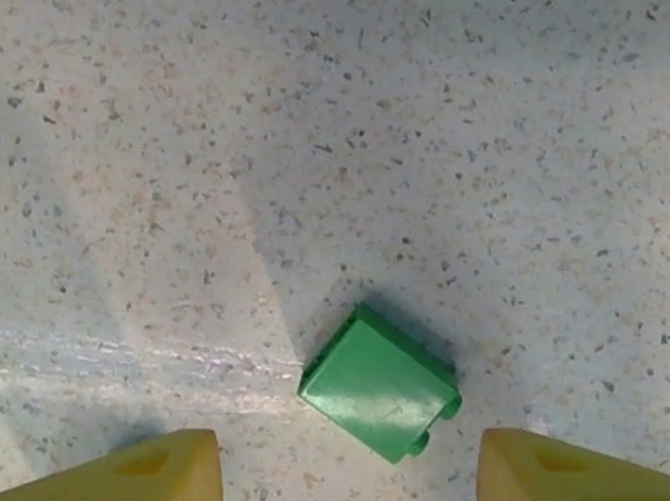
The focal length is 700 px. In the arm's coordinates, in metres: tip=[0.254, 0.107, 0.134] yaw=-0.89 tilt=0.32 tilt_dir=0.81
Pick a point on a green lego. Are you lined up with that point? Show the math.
Green lego: at (380, 383)
Where the gripper would land: (362, 262)
Error right in the picture ≈ 0.005 m
Error up in the picture ≈ -0.034 m
Picture right, in the arm's axes = (cos(yaw), sin(yaw)) = (cos(-0.89), sin(-0.89)) = (0.629, -0.777)
Picture up, in the arm's axes = (-sin(yaw), cos(yaw)) = (0.777, 0.629)
Move = error right * picture right + error up * picture up = 0.005 * (0.629, -0.777) + (-0.034) * (0.777, 0.629) = (-0.023, -0.025) m
Target = tip + move = (0.254, 0.107) + (-0.023, -0.025) = (0.231, 0.082) m
Distance to move = sqrt((-0.023)^2 + (-0.025)^2) = 0.034 m
Lined up (within 0.02 m)? 0.034 >= 0.02, so no
